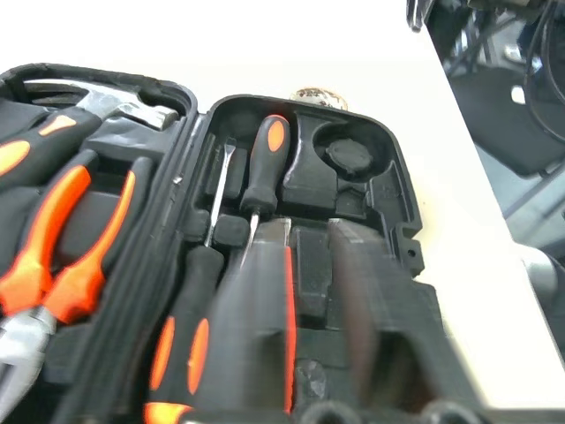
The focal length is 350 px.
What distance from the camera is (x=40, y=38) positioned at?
1.084ft

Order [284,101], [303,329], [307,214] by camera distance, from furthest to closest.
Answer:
[284,101] > [307,214] > [303,329]

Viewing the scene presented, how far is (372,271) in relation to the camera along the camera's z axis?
3.15 inches

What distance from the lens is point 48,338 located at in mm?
139

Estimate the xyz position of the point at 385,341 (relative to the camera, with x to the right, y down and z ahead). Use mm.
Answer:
(20, 25, 69)

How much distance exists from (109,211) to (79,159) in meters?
0.042

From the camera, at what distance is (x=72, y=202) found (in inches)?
7.49

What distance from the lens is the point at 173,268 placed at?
0.171m

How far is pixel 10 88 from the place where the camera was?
9.31 inches

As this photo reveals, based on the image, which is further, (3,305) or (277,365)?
(3,305)

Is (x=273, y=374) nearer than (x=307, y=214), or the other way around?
(x=273, y=374)

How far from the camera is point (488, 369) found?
7.29 inches

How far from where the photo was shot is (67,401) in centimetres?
12.8

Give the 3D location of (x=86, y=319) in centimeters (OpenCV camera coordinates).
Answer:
(-8.7, 4.7, 15.3)

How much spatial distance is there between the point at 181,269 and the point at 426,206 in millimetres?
181

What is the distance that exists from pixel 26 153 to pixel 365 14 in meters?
0.442

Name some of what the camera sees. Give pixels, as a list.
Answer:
- tape roll (310, 96)

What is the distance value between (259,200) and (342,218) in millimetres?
58
